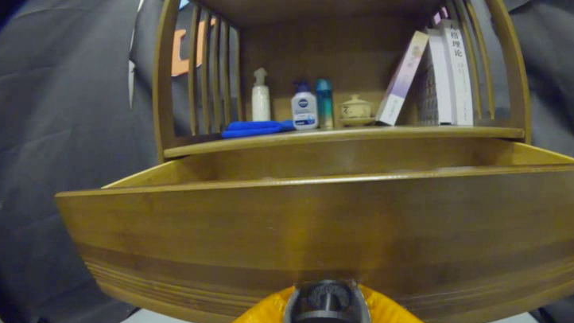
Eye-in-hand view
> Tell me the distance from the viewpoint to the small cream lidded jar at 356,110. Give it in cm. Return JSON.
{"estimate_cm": 55.2}
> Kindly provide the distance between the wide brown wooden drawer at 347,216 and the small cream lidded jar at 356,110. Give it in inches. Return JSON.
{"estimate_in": 18.7}
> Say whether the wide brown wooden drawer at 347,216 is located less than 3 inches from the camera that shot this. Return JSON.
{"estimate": false}
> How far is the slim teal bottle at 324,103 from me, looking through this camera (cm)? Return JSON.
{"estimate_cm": 61.4}
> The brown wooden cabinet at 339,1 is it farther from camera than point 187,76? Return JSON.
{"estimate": false}
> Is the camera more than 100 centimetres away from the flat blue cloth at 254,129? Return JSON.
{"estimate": false}
